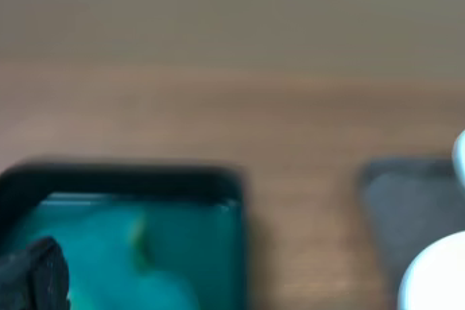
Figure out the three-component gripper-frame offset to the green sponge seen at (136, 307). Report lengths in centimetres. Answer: 8.8 centimetres to the left, 14.9 centimetres down, 10.7 centimetres forward
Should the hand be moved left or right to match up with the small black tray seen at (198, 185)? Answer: left
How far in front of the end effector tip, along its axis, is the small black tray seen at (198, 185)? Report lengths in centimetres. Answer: 21.7 centimetres
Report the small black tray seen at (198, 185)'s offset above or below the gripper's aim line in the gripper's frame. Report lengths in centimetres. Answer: 14.1 centimetres down
